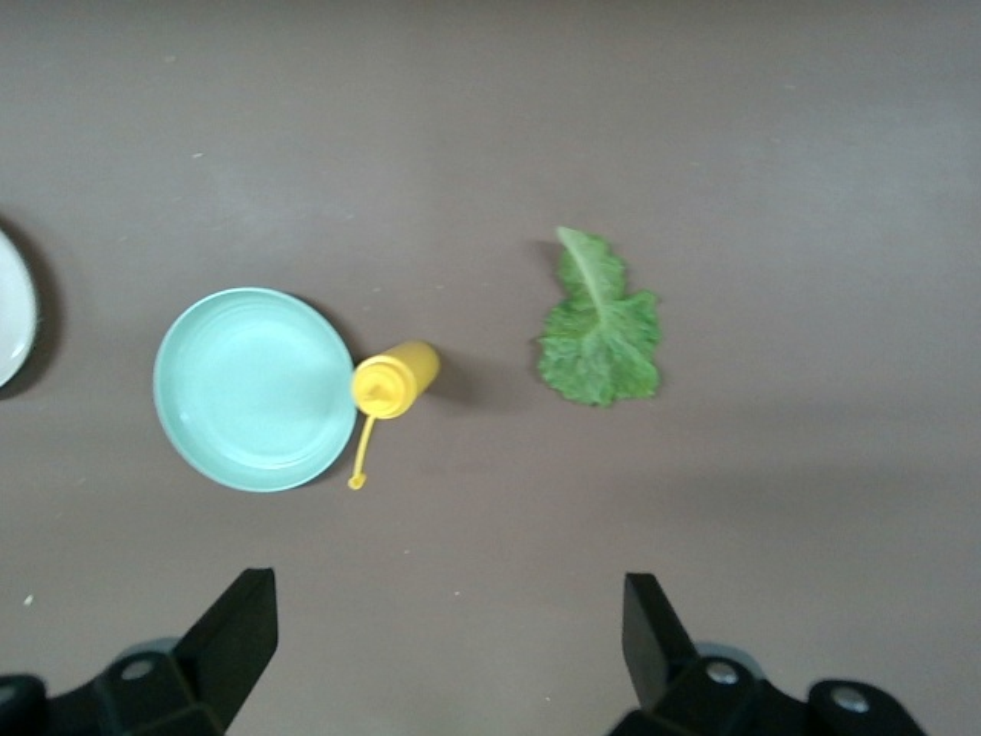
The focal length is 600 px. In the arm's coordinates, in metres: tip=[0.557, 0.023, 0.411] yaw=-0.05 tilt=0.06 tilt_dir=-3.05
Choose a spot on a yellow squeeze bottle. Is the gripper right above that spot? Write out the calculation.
Yellow squeeze bottle: pixel (390, 379)
Going straight down, the gripper lands at: (506, 379)
Offset right in the picture ≈ -0.077 m
Offset up in the picture ≈ 0.021 m
Picture right, in the arm's axes = (cos(yaw), sin(yaw)) = (cos(-0.05), sin(-0.05)) = (0.999, -0.050)
Picture up, in the arm's axes = (-sin(yaw), cos(yaw)) = (0.050, 0.999)
Move = offset right × picture right + offset up × picture up = -0.077 × (0.999, -0.050) + 0.021 × (0.050, 0.999) = (-0.076, 0.025) m
Target = tip + move = (0.557, 0.023) + (-0.076, 0.025) = (0.481, 0.048) m
Distance to move = √((-0.076)² + 0.025²) = 0.080 m
Lined up (within 0.02 m)? 0.080 ≥ 0.02, so no
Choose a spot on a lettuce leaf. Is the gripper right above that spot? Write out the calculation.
Lettuce leaf: pixel (601, 336)
Going straight down, the gripper lands at: (506, 379)
Offset right in the picture ≈ 0.088 m
Offset up in the picture ≈ 0.041 m
Picture right, in the arm's axes = (cos(yaw), sin(yaw)) = (cos(-0.05), sin(-0.05)) = (0.999, -0.050)
Picture up, in the arm's axes = (-sin(yaw), cos(yaw)) = (0.050, 0.999)
Move = offset right × picture right + offset up × picture up = 0.088 × (0.999, -0.050) + 0.041 × (0.050, 0.999) = (0.090, 0.037) m
Target = tip + move = (0.557, 0.023) + (0.090, 0.037) = (0.647, 0.060) m
Distance to move = √(0.090² + 0.037²) = 0.097 m
Lined up (within 0.02 m)? 0.097 ≥ 0.02, so no
